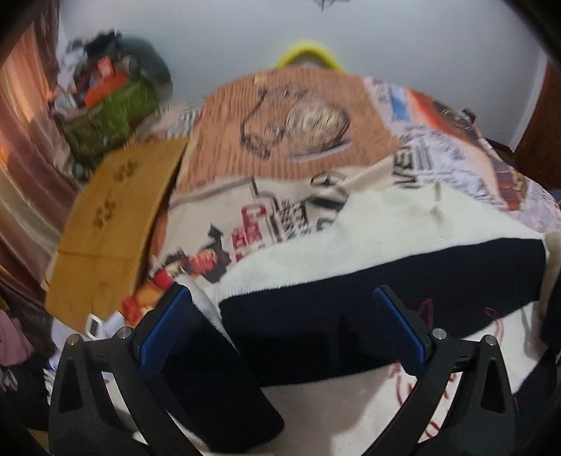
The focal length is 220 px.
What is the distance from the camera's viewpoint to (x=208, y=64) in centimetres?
98.3

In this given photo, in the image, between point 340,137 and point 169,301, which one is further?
point 340,137

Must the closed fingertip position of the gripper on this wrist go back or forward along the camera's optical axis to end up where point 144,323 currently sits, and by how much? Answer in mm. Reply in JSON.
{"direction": "back", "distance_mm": 60}

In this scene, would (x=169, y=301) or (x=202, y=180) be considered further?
(x=202, y=180)

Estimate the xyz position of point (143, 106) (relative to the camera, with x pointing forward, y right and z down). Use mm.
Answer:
(977, -850, -739)

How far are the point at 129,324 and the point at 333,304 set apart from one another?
238 mm

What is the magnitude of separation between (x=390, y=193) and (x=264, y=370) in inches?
9.39

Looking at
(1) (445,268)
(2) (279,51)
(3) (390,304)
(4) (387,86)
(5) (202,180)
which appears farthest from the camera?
(2) (279,51)

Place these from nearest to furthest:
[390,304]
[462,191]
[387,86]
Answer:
[390,304] → [462,191] → [387,86]

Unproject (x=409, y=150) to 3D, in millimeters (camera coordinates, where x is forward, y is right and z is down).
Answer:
(278, 199, -119)

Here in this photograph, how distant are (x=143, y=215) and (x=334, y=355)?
1.301 feet

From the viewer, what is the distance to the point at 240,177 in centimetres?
34.4

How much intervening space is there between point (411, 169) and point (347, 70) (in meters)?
1.14

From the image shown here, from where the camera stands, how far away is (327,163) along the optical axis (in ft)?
1.16

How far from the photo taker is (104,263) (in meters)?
0.30

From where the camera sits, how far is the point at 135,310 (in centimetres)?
19.7

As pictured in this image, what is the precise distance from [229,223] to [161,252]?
11.2cm

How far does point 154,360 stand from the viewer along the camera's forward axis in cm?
6.3

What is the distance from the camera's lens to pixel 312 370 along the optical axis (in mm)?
150

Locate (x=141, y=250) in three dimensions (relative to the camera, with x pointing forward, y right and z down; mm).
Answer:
(321, -247, 42)

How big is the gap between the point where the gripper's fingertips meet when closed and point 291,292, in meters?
0.07

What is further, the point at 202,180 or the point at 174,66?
the point at 174,66

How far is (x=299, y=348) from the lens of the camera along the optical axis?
16.1cm

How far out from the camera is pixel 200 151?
1.292 ft

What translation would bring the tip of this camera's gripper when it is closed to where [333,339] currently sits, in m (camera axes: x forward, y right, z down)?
(0.032, 0.045, 0.062)

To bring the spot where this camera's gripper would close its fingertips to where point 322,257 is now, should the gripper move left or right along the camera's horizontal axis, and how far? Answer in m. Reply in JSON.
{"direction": "right", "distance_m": 0.042}

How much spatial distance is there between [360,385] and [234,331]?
0.400ft
